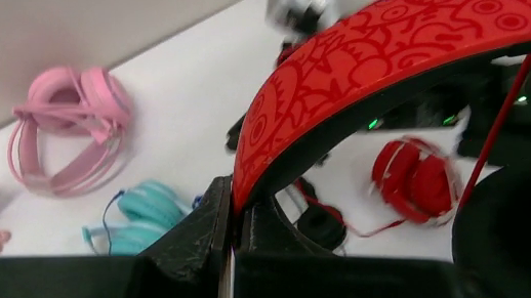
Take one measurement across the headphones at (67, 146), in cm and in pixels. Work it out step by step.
True size: about 19.4 cm
Opposite edges: (60, 196), (78, 72)
Size in the image = sqrt((78 - 60)^2 + (196 - 72)^2) = 125 px
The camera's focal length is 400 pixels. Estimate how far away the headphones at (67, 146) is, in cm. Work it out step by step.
Distance from the camera = focal length * true size / size in the image = 400 * 19.4 / 125 = 62.1 cm
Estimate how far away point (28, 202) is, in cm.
61.4
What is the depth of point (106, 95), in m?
0.621
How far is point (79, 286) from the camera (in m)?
0.032
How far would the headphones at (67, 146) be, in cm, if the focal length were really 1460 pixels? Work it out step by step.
Distance from the camera = focal length * true size / size in the image = 1460 * 19.4 / 125 = 226.6 cm
